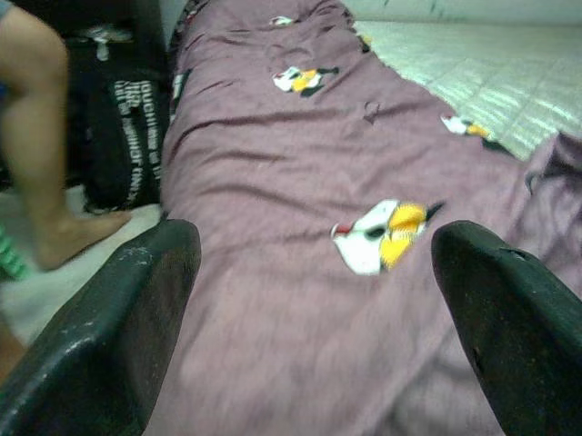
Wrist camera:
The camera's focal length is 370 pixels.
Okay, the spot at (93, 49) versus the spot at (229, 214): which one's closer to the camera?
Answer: The spot at (229, 214).
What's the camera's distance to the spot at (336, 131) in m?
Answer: Approx. 0.513 m.
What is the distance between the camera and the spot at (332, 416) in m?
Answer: Approx. 0.198 m.
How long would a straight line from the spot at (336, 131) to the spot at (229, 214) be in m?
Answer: Approx. 0.220 m.
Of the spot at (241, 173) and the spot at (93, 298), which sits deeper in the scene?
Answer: The spot at (241, 173).
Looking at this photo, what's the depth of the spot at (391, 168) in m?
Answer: Approx. 0.439 m.
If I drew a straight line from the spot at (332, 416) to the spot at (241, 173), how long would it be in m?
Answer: Approx. 0.285 m.
